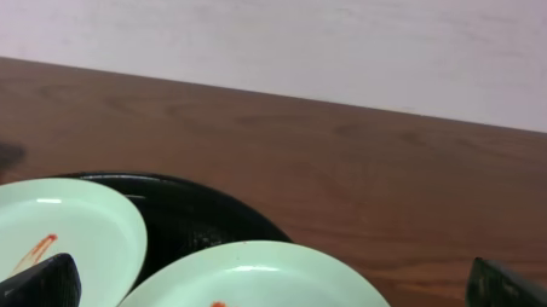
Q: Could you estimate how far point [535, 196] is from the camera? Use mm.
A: 441 millimetres.
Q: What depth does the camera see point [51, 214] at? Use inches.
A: 13.3 inches.
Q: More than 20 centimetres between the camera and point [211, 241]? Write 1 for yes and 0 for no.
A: 1
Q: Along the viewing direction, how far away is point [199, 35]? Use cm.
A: 59.2 centimetres.
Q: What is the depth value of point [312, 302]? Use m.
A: 0.268 metres.
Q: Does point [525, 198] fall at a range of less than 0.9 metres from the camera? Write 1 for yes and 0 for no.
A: 1
